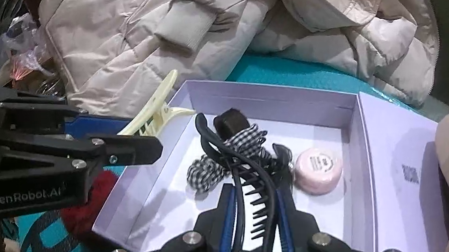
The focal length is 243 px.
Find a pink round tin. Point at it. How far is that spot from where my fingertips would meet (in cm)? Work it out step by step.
Where the fingertips would meet: pixel (256, 194), depth ≈ 12.9 cm
Pink round tin: pixel (320, 171), depth ≈ 23.7 cm
Ahead = object depth - fingertip depth = 23.7 - 12.9 = 10.8 cm
Right of the fingertips ≈ 6.5 cm
Down from the fingertips ≈ 0.8 cm
Straight-line distance = √(ahead² + right² + down²) = √(10.8² + 6.5² + 0.8²) = 12.6 cm
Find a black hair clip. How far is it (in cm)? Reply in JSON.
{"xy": [258, 189], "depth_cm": 12.2}
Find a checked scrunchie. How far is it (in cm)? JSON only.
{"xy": [209, 171], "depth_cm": 23.7}
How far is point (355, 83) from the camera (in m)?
0.338
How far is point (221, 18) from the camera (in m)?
0.294
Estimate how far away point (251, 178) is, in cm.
12.6
